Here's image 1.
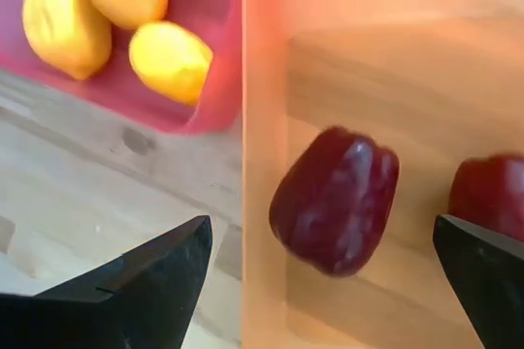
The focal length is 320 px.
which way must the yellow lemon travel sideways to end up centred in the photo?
right
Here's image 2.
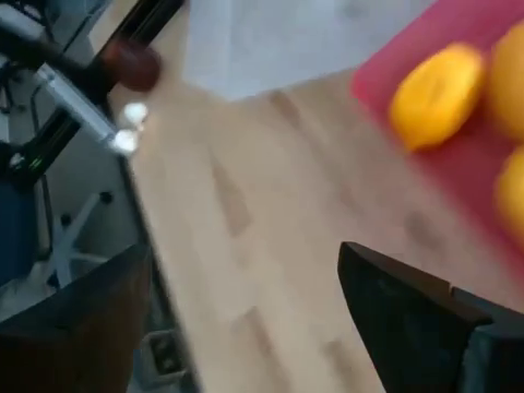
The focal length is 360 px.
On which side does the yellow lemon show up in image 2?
right
